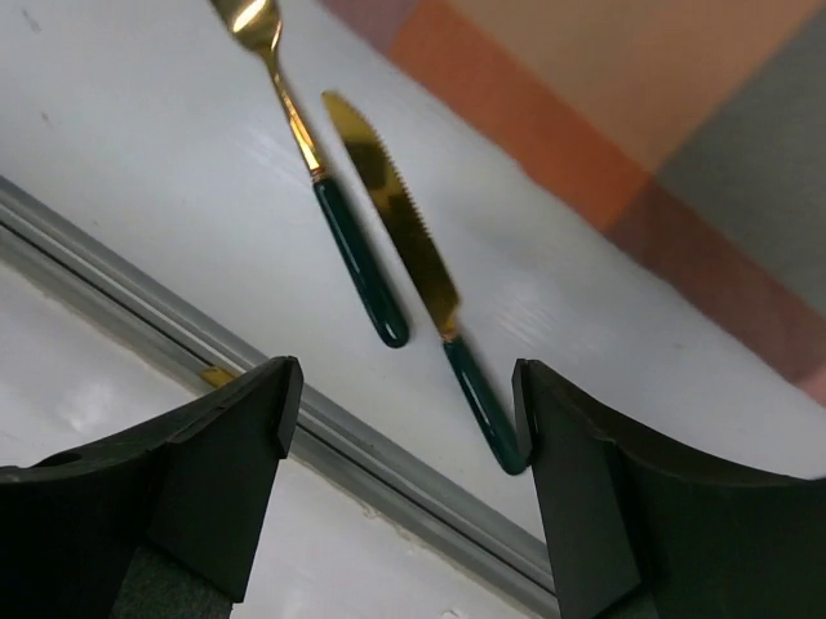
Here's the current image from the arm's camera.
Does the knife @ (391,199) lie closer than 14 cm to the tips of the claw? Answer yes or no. Yes.
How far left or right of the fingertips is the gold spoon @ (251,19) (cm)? 6.2 to the left
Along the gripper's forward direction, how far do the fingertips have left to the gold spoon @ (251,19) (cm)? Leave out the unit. 12.6
